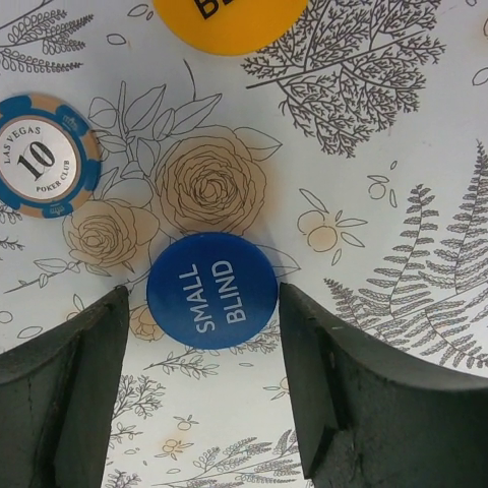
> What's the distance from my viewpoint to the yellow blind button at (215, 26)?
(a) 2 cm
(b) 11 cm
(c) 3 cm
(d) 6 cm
b
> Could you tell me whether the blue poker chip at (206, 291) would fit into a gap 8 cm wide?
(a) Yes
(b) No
a
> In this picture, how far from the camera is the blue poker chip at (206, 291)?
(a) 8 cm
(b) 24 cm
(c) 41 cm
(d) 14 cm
d
